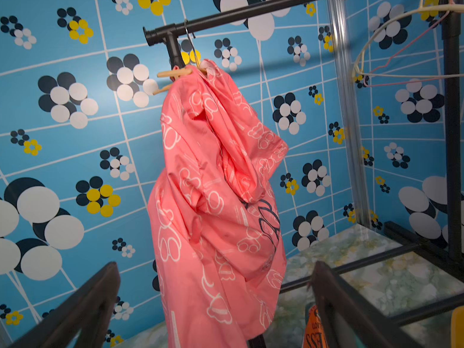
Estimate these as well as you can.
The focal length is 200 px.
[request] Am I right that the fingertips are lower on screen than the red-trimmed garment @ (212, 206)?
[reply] Yes.
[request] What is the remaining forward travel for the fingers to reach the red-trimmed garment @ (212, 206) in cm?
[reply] Estimated 14.2 centimetres.
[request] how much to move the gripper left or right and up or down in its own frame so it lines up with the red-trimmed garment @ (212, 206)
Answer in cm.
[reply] Move 0.2 centimetres to the right and 7.8 centimetres down.
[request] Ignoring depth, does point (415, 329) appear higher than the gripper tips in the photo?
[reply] No.
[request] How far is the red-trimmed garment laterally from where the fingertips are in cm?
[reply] It comes to 0.2 centimetres to the right.
